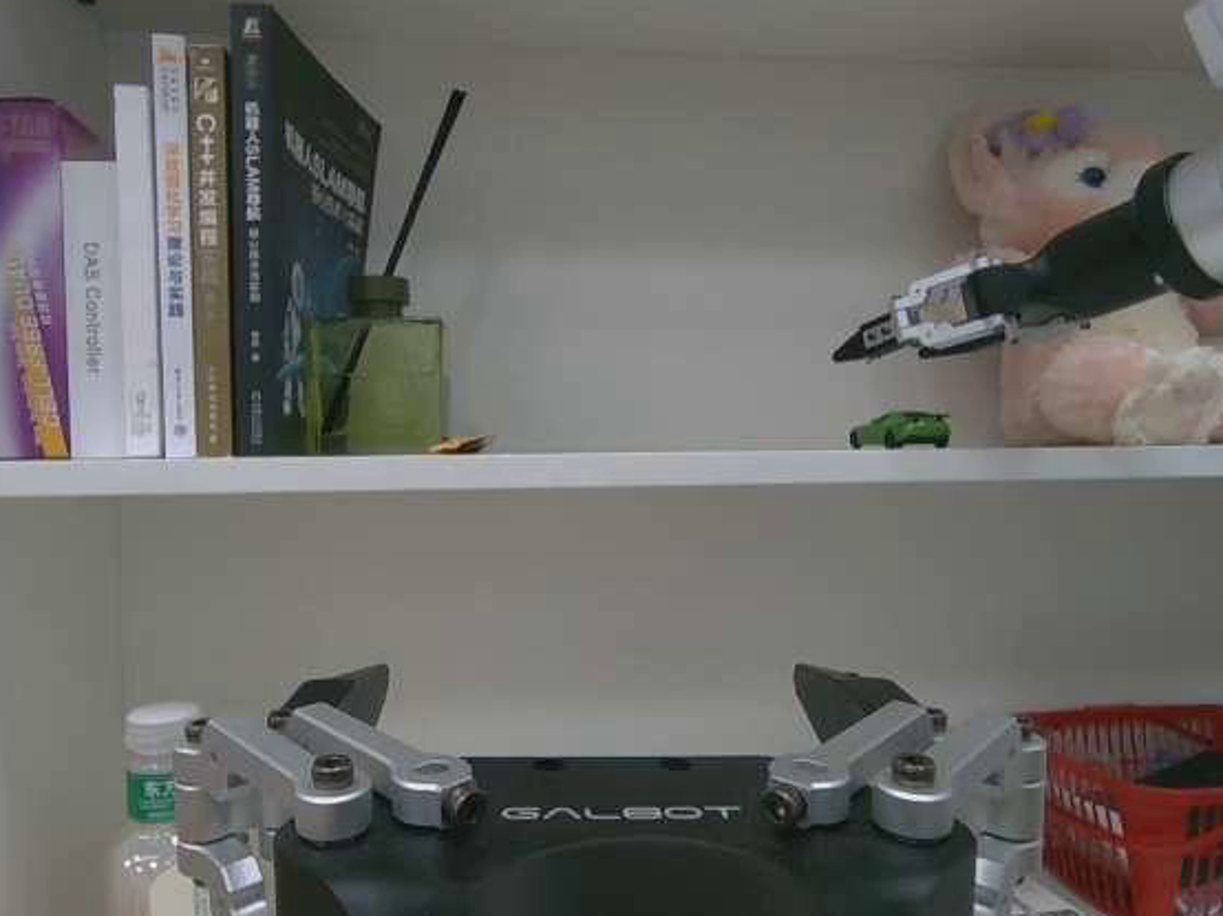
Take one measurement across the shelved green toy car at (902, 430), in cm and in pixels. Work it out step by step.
Actual span ≈ 6.8 cm
Opposite edges: (851, 430), (950, 430)
Apparent span = 950 − 851 = 99 px
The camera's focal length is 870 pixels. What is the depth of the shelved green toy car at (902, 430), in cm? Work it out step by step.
Distance from the camera = focal length × actual span ÷ apparent span = 870 × 6.8 ÷ 99 = 59.8 cm
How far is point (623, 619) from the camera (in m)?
0.715
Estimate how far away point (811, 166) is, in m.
0.714
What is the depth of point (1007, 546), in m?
0.746
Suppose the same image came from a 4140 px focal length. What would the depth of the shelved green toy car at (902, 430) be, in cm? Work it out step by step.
Distance from the camera = focal length × actual span ÷ apparent span = 4140 × 6.8 ÷ 99 = 284.4 cm
